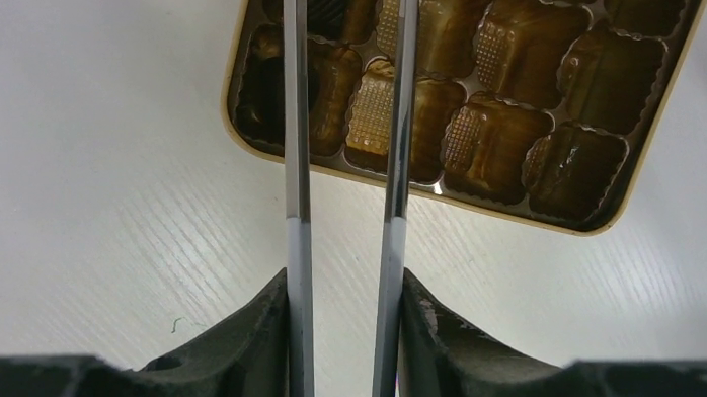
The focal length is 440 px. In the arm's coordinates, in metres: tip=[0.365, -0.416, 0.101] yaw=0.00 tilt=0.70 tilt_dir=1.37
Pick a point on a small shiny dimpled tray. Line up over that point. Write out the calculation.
Small shiny dimpled tray: pixel (551, 51)
Where the gripper would land: (319, 224)
Offset right in the image ≈ 0.094 m
Offset up in the image ≈ 0.081 m
Image right, in the arm's axes = (cos(yaw), sin(yaw)) = (cos(0.00), sin(0.00)) = (1.000, 0.000)
Image up, in the arm's axes = (-sin(yaw), cos(yaw)) = (0.000, 1.000)
Move = offset right × image right + offset up × image up = 0.094 × (1.000, 0.000) + 0.081 × (0.000, 1.000) = (0.094, 0.081) m
Target = tip + move = (0.365, -0.416) + (0.094, 0.081) = (0.459, -0.335) m
Length of the move = √(0.094² + 0.081²) = 0.124 m
Lined up already (within 0.02 m)? 0.124 ≥ 0.02, so no
